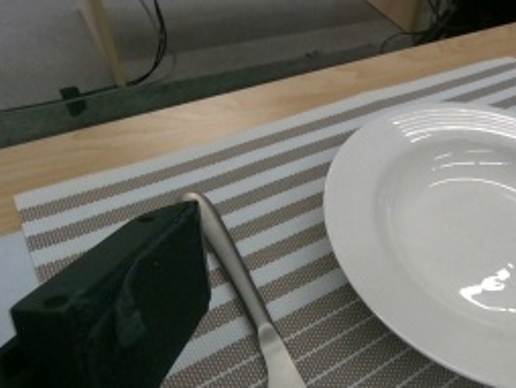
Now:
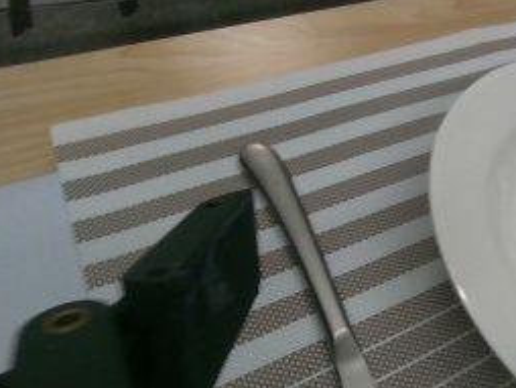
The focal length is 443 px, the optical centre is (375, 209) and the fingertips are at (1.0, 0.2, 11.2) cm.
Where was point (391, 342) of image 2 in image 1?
[306, 331]
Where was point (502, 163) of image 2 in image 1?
[384, 187]
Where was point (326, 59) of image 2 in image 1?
[248, 126]
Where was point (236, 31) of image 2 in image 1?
[173, 111]
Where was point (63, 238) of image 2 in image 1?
[29, 280]
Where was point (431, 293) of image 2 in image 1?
[338, 291]
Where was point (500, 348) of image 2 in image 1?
[395, 326]
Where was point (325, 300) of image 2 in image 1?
[251, 305]
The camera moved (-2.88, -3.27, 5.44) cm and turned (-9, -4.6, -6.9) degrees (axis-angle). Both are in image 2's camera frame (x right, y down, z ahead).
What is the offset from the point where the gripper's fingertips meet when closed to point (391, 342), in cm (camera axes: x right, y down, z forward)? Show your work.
Match in image 1: (306, 331)
Lens distortion: small
Without the rotation = (306, 331) rotated by (9, 4.6, 6.9) degrees = (334, 251)
Shift in y = 251 − 342 = -91 px
Pixels from centre = 251 − 209 = 42 px
Depth = (focal length × move down − pixels from centre × move ahead) ÷ shift = (443 × (-3.27) − 42 × 5.44) ÷ (-91) = (-1448.61 − 228.48) ÷ (-91) = -1677.09 ÷ (-91) = 18.4 cm
Right of the camera = (x − centre x) × depth ÷ focal length = (391 − 375) × 18.4 ÷ 443 = 0.7 cm
Down from the camera = (y − centre y) × depth ÷ focal length = (342 − 209) × 18.4 ÷ 443 = 5.5 cm
From the fingertips = (right, down, depth) − fingertips = (0.7, 5.5, 18.4) − (1.0, 0.2, 11.2) = (-0.3, 5.3, 7.2) cm
Between the fingers? no
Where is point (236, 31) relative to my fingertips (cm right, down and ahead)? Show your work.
Match in image 1: (173, 111)
Lens distortion: small
Without the rotation = (173, 111) rotated by (9, 4.6, 6.9) degrees = (223, 17)
Shift in y = 17 − 31 = -14 px
Pixels from centre = 17 − 209 = -192 px
Depth = (focal length × move down − pixels from centre × move ahead) ÷ shift = (443 × (-3.27) − (-192) × 5.44) ÷ (-14) = (-1448.61 − (-1044.48)) ÷ (-14) = -404.13 ÷ (-14) = 28.9 cm
Right of the camera ≈ -9.2 cm
Down from the camera ≈ -11.7 cm
From the fingertips = (right, down, depth) − fingertips = (-9.2, -11.7, 28.9) − (1.0, 0.2, 11.2) = (-10.2, -11.9, 17.7) cm
Between the fingers? no
